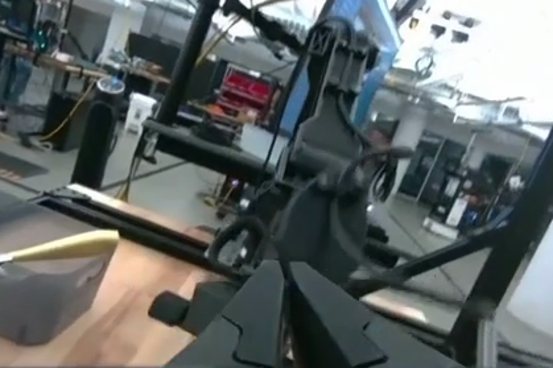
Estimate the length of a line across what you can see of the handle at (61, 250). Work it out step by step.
Real span ~ 10.5 cm
Edges: (15, 260), (118, 238)
Apparent span = sqrt((118 - 15)**2 + (260 - 238)**2) = 105 px
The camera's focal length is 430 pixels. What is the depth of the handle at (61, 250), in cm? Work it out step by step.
Distance from the camera = focal length * real span / apparent span = 430 * 10.5 / 105 = 43.0 cm
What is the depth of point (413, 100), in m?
5.049
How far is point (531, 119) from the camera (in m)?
4.677
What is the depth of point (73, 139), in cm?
434.1
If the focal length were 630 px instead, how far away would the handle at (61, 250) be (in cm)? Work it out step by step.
Distance from the camera = focal length * real span / apparent span = 630 * 10.5 / 105 = 63.0 cm
